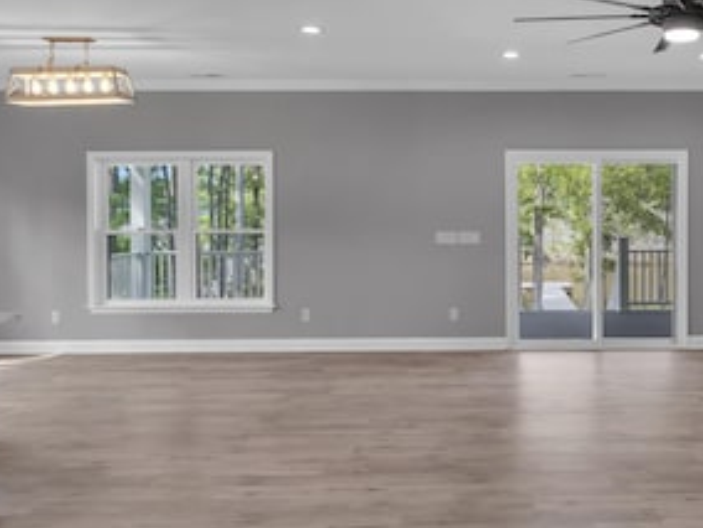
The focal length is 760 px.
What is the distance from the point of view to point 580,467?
13.3ft

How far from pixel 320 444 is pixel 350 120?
12.8 feet

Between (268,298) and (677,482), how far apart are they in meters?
5.07

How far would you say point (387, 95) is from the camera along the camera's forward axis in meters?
7.71

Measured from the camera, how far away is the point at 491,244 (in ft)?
24.9

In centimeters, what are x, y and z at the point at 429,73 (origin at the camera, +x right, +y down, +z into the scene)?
(75, -180, 706)

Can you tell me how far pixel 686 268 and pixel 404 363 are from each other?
2.96 meters

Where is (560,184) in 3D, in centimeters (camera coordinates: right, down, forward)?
(214, -80, 745)

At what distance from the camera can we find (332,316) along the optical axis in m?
7.97

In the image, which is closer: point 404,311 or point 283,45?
point 283,45

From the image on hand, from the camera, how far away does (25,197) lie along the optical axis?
335 inches

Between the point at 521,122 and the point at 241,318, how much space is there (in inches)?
136

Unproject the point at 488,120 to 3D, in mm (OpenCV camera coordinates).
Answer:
(1396, -1455, 7488)

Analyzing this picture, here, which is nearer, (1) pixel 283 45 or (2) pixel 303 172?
(1) pixel 283 45

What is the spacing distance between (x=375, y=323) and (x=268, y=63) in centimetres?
275

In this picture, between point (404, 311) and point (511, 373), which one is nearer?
point (511, 373)

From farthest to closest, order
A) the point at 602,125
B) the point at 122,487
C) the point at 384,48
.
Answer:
1. the point at 602,125
2. the point at 384,48
3. the point at 122,487

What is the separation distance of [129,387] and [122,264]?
6.61 ft

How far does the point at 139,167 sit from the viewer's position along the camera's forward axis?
8372mm

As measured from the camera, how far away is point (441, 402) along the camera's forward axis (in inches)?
222

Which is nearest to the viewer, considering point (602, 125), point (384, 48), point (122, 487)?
point (122, 487)

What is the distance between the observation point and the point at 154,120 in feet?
26.9

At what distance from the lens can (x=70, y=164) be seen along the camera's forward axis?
27.5 ft
